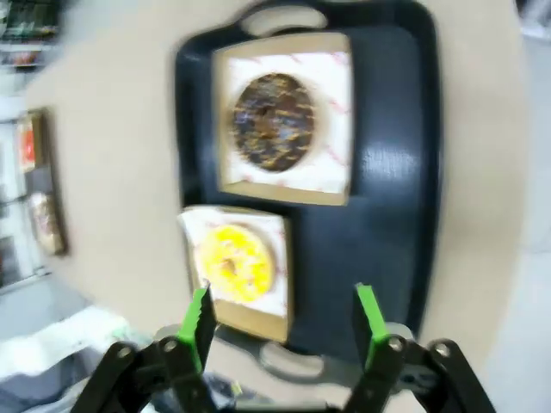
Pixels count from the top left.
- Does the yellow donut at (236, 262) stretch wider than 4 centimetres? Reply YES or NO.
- YES
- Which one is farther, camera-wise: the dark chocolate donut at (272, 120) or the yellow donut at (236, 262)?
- The yellow donut
